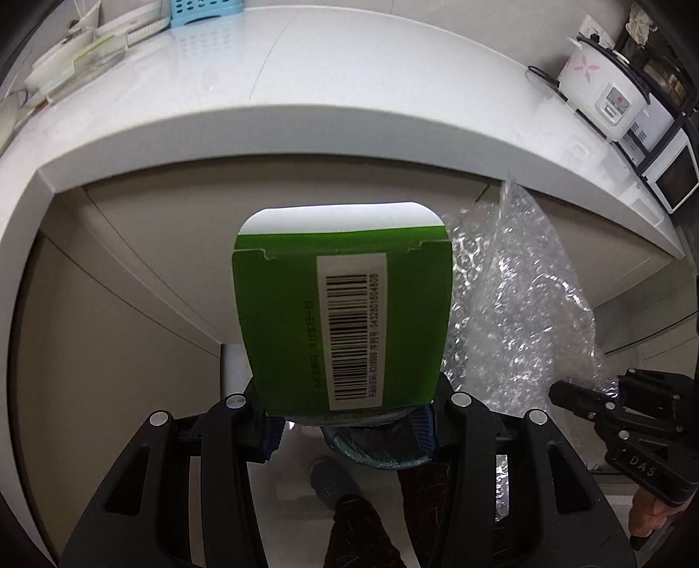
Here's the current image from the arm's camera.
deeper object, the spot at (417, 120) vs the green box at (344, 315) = The spot at (417, 120)
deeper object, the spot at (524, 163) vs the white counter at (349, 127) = The spot at (524, 163)
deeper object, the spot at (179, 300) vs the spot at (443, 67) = The spot at (179, 300)
